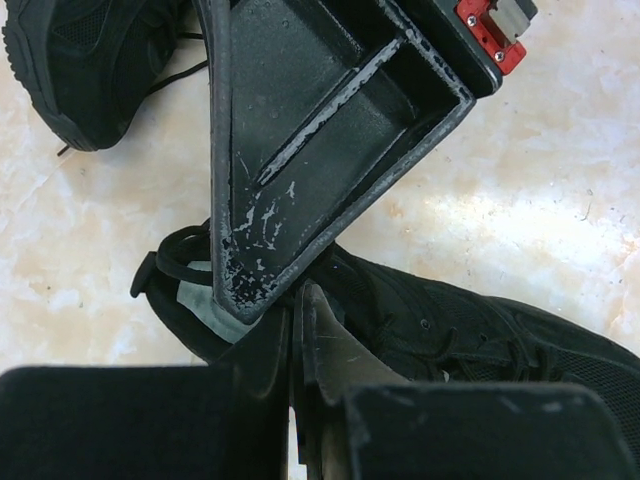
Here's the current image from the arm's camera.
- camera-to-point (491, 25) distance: 0.093 m
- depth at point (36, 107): 0.234 m
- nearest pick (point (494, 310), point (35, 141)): point (494, 310)
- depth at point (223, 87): 0.098 m
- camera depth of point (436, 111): 0.108 m
